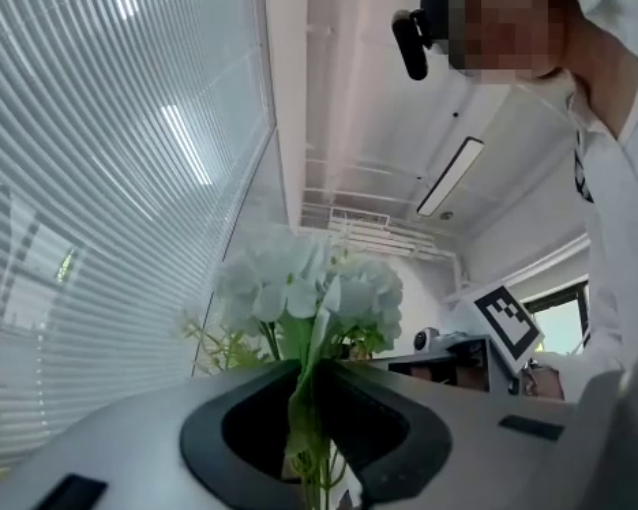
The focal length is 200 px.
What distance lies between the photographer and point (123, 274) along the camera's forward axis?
35.4 cm

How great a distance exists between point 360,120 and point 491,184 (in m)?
2.059

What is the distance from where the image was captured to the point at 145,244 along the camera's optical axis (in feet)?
1.372

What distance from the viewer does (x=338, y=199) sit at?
3419mm

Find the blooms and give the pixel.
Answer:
(310,291)

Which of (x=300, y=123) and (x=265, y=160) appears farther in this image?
(x=300, y=123)

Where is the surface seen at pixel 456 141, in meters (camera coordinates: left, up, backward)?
(-1.672, 1.397, -2.099)

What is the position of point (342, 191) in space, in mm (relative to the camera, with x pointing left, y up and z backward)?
(-381, 1011, -3203)

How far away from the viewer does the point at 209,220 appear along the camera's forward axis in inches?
28.48

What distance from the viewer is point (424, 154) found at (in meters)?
2.407

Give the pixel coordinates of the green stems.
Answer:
(315, 462)

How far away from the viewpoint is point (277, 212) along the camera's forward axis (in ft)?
5.863

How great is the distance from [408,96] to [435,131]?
0.555m

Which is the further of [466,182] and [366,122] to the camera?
[466,182]

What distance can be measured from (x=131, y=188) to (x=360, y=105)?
7.975 feet

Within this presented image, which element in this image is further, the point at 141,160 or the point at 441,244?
the point at 441,244

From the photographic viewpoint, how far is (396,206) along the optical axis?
3.323 meters

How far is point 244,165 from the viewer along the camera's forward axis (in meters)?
0.961

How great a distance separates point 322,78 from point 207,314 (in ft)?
7.897
